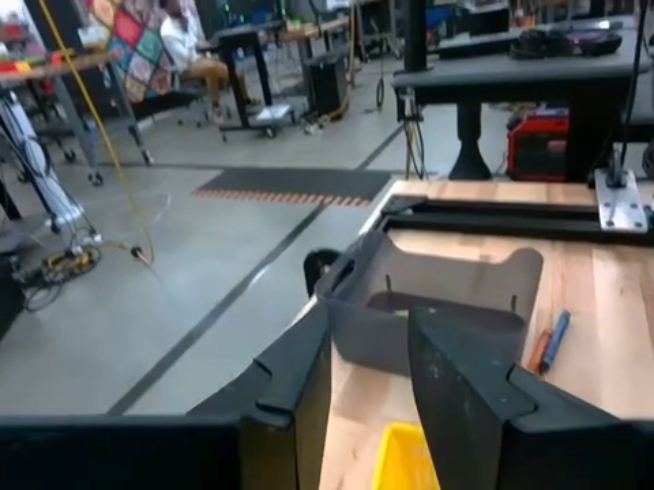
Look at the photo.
Operator: gap between jaw tips and the blue crayon in meters? A rough figure will do.
Robot: 0.40 meters
Operator: gap between jaw tips and the yellow bin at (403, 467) in meters? A rough figure will do.
Robot: 0.25 meters
